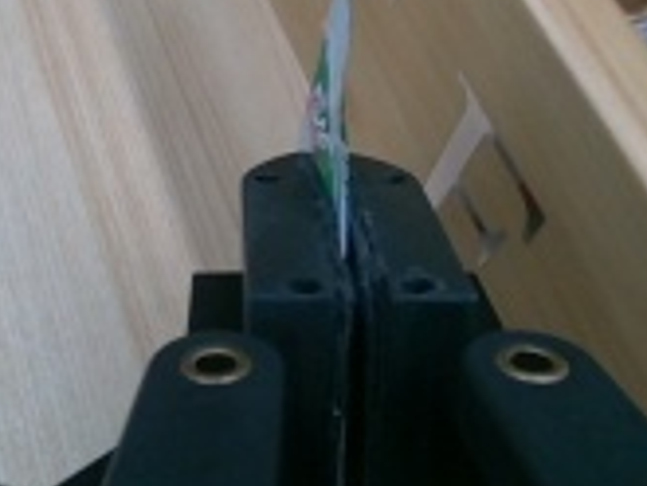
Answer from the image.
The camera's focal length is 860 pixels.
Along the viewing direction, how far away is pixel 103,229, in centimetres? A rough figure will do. about 17 centimetres
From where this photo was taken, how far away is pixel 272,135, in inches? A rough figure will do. about 7 inches
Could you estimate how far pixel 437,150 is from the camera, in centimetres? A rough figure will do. about 15 centimetres
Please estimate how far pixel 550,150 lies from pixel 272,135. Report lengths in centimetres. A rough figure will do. about 8 centimetres
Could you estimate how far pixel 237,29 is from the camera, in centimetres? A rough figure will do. about 20 centimetres
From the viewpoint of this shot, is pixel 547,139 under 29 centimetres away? yes
